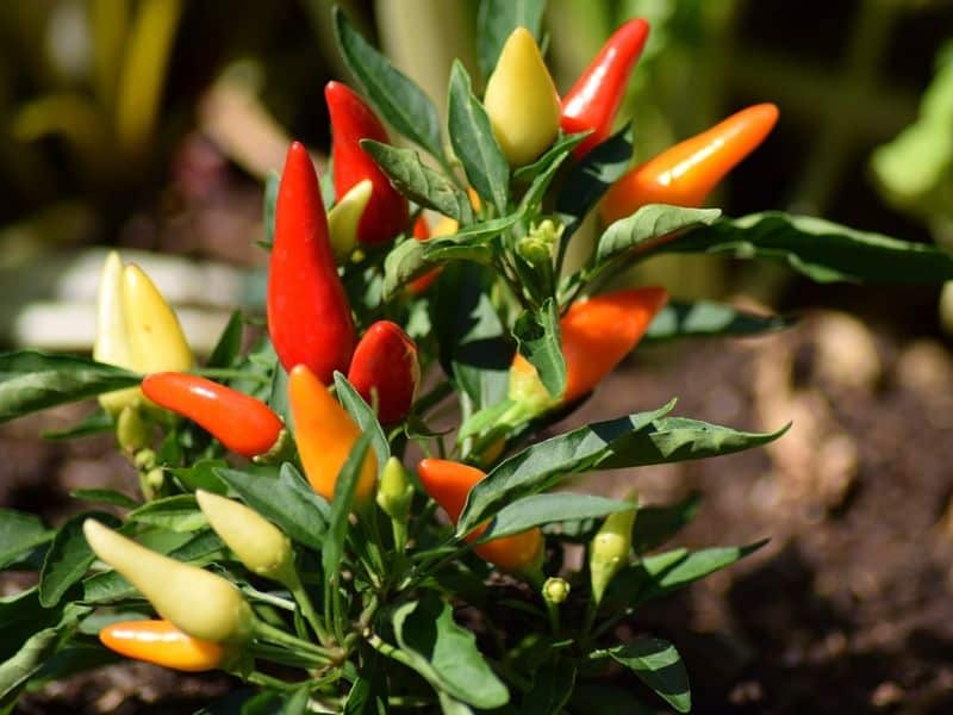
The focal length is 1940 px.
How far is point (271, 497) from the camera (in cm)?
38.0
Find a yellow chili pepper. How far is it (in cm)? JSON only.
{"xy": [176, 588], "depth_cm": 36.7}
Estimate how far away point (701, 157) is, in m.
0.425
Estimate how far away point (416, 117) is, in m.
0.439
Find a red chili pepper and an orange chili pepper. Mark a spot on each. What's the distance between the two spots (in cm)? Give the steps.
Red chili pepper: pixel (306, 278), depth ≈ 40.4 cm
Orange chili pepper: pixel (690, 165), depth ≈ 42.6 cm
Difference in the image plane ≈ 8.6 cm
Depth difference = 42.6 − 40.4 = 2.2 cm
Straight-line distance = √(difference in the image plane² + depth difference²) = √(8.6² + 2.2²) = 8.9 cm
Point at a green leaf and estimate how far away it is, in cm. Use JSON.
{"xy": [549, 465], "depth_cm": 38.5}
